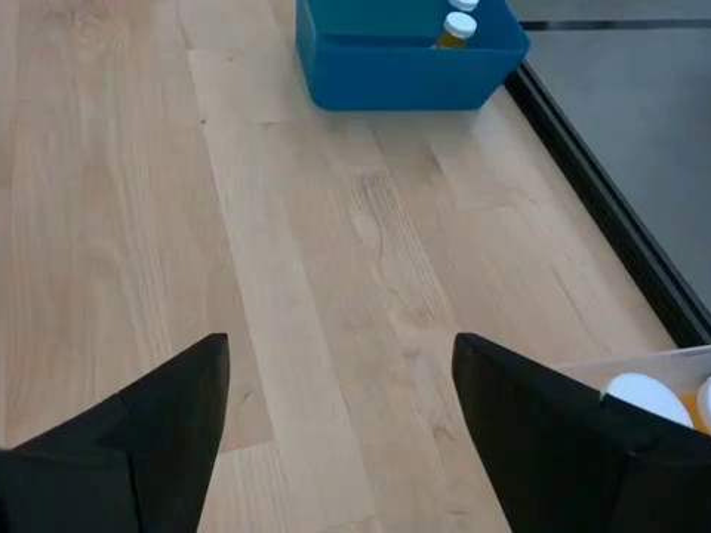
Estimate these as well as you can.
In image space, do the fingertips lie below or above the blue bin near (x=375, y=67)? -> below
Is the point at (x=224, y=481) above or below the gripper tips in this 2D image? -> below
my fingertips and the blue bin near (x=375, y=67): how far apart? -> 327 mm
